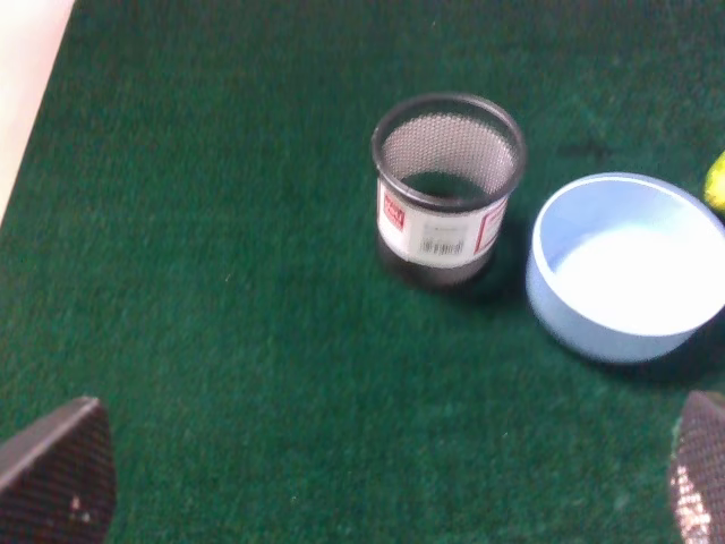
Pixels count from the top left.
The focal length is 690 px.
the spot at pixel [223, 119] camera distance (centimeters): 53.7
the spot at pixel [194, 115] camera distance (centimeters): 54.0
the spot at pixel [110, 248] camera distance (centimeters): 46.9
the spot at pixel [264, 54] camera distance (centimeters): 57.9
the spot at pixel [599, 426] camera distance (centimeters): 40.3
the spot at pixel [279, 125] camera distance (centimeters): 53.5
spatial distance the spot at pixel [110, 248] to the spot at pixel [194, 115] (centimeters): 13.4
